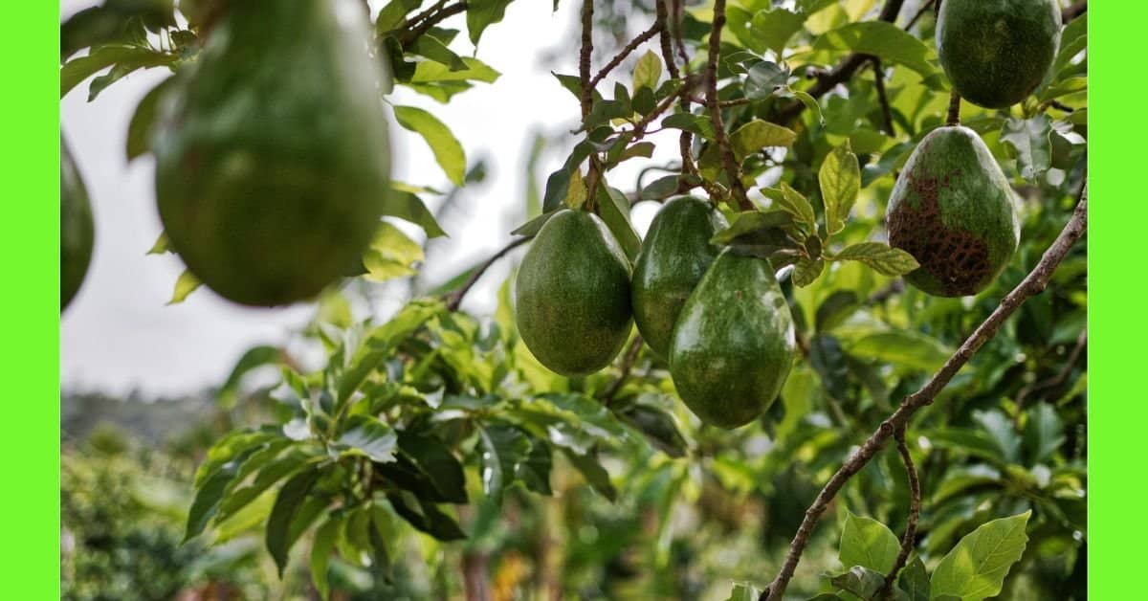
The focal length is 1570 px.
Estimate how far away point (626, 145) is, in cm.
118.4
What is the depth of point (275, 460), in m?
1.556
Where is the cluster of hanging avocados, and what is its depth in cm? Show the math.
Pixel: (666, 307)
Edges: (523, 261), (792, 353)
Apparent size = sqrt((792 - 523)**2 + (353 - 261)**2) = 284 px
Real size ~ 20.7 cm
Distance = focal length * real size / apparent size = 1570 * 20.7 / 284 = 114.4 cm
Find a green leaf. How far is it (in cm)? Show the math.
Pixel: (882, 44)
Edges: (827, 32), (936, 57)
Apparent size = sqrt((936 - 827)**2 + (57 - 32)**2) = 112 px
Real size ~ 10.0 cm
Distance = focal length * real size / apparent size = 1570 * 10.0 / 112 = 140.2 cm
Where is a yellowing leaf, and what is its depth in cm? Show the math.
Pixel: (839, 185)
Edges: (833, 233), (843, 144)
Apparent size = sqrt((843 - 833)**2 + (233 - 144)**2) = 90 px
Real size ~ 6.7 cm
Distance = focal length * real size / apparent size = 1570 * 6.7 / 90 = 116.9 cm
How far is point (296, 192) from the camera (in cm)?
80.0
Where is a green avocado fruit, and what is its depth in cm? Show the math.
Pixel: (731, 342)
Edges: (719, 427), (745, 256)
Apparent size = sqrt((745 - 719)**2 + (427 - 256)**2) = 173 px
Real size ~ 11.9 cm
Distance = focal length * real size / apparent size = 1570 * 11.9 / 173 = 108.0 cm
